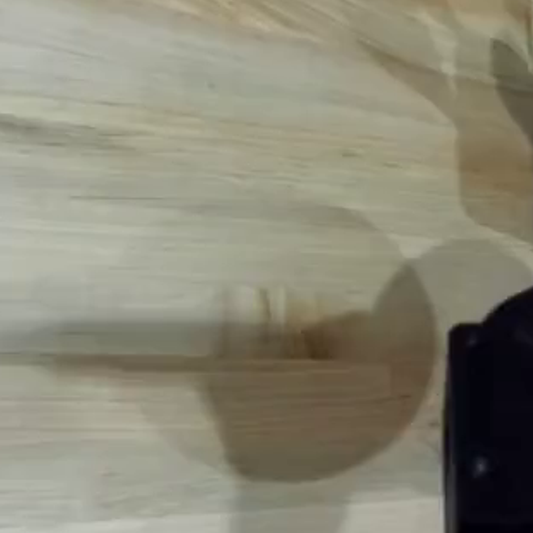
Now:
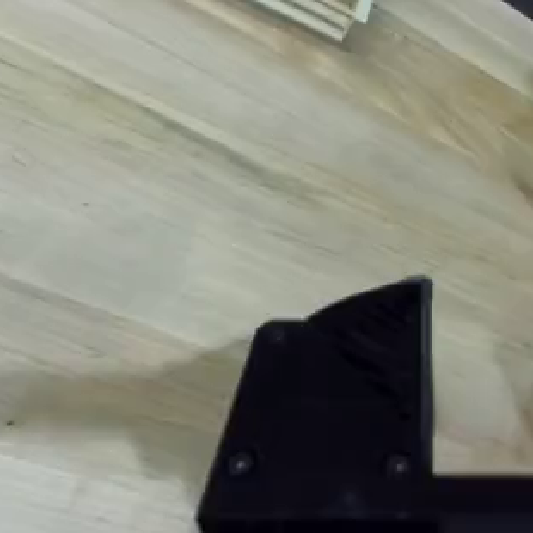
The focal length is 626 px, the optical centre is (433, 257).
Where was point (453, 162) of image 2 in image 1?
[284, 50]
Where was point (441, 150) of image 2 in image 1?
[265, 40]
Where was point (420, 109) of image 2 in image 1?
out of view
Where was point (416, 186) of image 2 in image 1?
[246, 92]
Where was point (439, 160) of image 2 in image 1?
[266, 53]
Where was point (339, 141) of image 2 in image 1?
[131, 64]
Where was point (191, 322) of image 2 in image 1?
[7, 329]
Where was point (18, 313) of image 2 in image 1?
out of view
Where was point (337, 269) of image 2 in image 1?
[173, 216]
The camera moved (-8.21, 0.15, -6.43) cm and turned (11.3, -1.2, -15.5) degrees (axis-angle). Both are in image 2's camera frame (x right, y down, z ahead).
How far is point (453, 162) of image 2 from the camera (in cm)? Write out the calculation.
Same point in image 1: (284, 50)
Lens distortion: small
With the camera's turn undone = (284, 50) rotated by (-11.3, 1.2, 15.5) degrees = (346, 151)
Parallax in x = 346 - 453 = -107 px
Pixels from centre = 346 - 433 = -87 px
Depth = (focal length * move right - pixels from centre * move ahead) / parallax = (626 * (-8.21) - (-87) * (-6.43)) / (-107) = (-5139.46 - 559.41) / (-107) = -5698.87 / (-107) = 53.3 cm
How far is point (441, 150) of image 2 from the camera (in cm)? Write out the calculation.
Same point in image 1: (265, 40)
Lens distortion: small
With the camera's turn undone = (265, 40) rotated by (-11.3, 1.2, 15.5) degrees = (332, 138)
Parallax in x = 332 - 441 = -109 px
Pixels from centre = 332 - 433 = -101 px
Depth = (focal length * move right - pixels from centre * move ahead) / parallax = (626 * (-8.21) - (-101) * (-6.43)) / (-109) = (-5139.46 - 649.43) / (-109) = -5788.89 / (-109) = 53.1 cm
